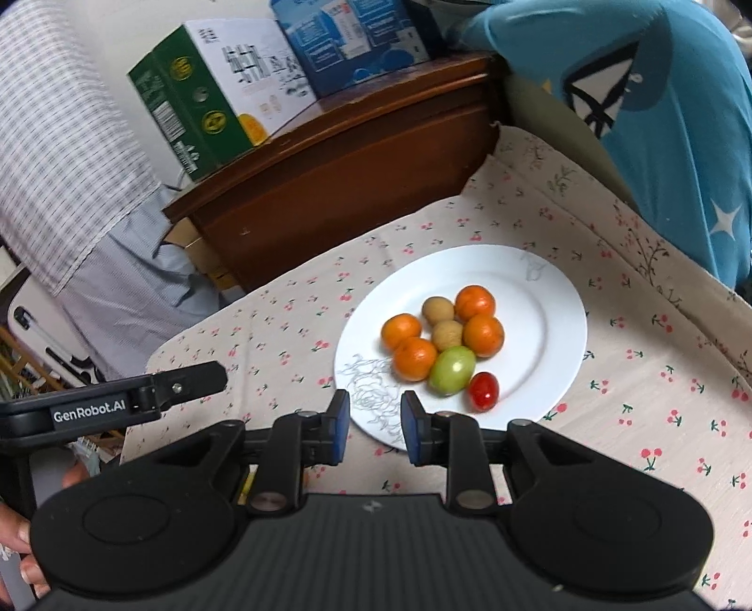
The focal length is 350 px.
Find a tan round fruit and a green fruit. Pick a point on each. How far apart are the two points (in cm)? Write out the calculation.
Tan round fruit: pixel (447, 332), depth ≈ 25.0 cm
Green fruit: pixel (452, 370), depth ≈ 22.8 cm
Difference across the image ≈ 2.4 cm
Depth difference = 25.0 - 22.8 = 2.2 cm
Straight-line distance = √(difference across the image² + depth difference²) = √(2.4² + 2.2²) = 3.3 cm
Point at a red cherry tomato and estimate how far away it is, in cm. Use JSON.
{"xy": [484, 385], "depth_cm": 21.2}
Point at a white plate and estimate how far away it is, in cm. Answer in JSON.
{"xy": [539, 306], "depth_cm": 25.3}
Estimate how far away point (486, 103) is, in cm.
34.6
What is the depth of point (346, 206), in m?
0.45
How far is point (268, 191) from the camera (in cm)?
42.6
